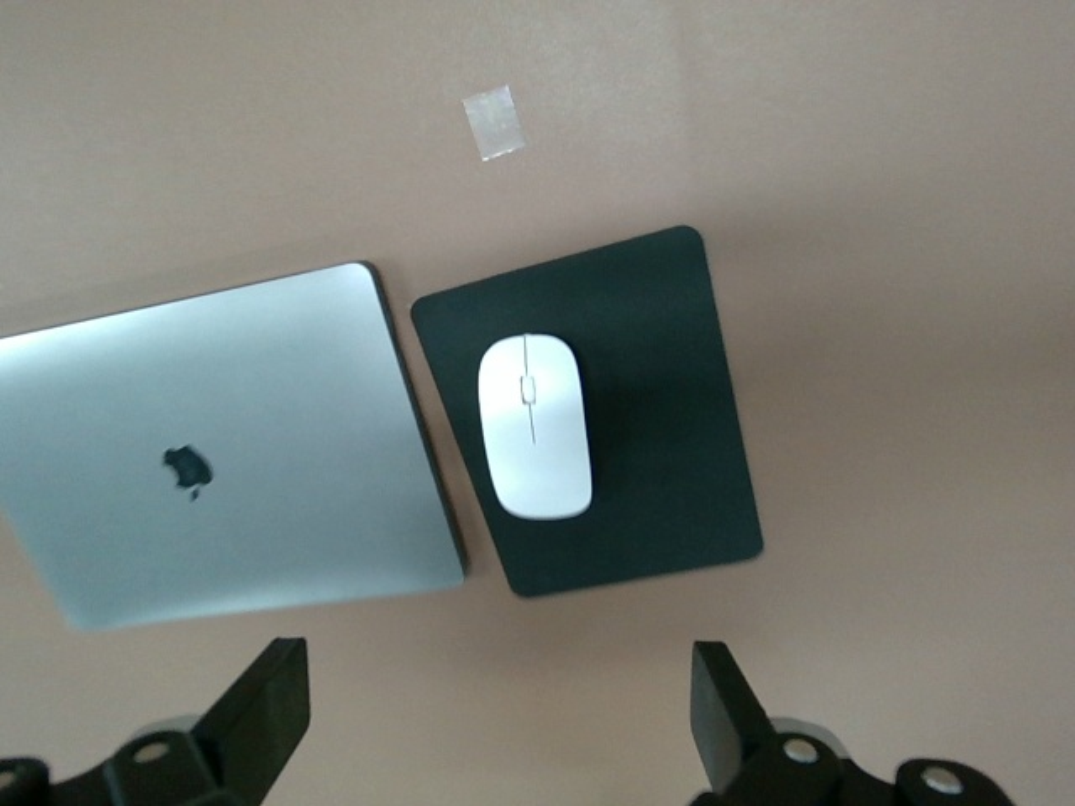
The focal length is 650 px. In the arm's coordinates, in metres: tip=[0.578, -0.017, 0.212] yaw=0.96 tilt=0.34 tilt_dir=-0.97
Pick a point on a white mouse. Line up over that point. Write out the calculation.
White mouse: pixel (528, 373)
Going straight down, the gripper lands at: (569, 374)
Offset right in the image: about -0.023 m
Offset up in the image: about 0.000 m
Image right, in the arm's axes = (cos(yaw), sin(yaw)) = (cos(0.96), sin(0.96)) = (0.574, 0.819)
Image up, in the arm's axes = (-sin(yaw), cos(yaw)) = (-0.819, 0.574)
Move = offset right * image right + offset up * image up = -0.023 * (0.574, 0.819) + 0.000 * (-0.819, 0.574) = (-0.013, -0.019) m
New position = tip + move = (0.578, -0.017) + (-0.013, -0.019) = (0.565, -0.036) m
Distance to move = sqrt((-0.013)^2 + (-0.019)^2) = 0.023 m
Lined up to begin with (within 0.02 m)? 0.023 >= 0.02, so no
